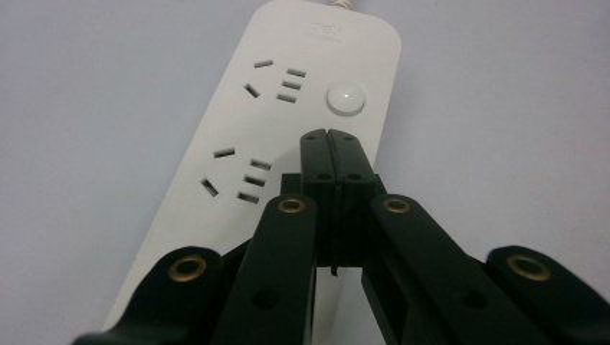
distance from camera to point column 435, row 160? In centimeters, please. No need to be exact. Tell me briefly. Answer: The estimated depth of point column 435, row 160 from the camera is 15 cm.
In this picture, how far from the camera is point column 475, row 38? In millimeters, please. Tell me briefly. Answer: Point column 475, row 38 appears at a camera distance of 176 mm.
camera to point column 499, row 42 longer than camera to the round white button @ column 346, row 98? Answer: yep
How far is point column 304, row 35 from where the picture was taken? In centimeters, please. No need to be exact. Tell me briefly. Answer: The estimated depth of point column 304, row 35 from the camera is 14 cm.
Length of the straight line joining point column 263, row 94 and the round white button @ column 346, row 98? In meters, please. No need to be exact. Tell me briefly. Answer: Straight-line distance, point column 263, row 94 to the round white button @ column 346, row 98: 0.03 m.
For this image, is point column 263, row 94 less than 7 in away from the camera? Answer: yep
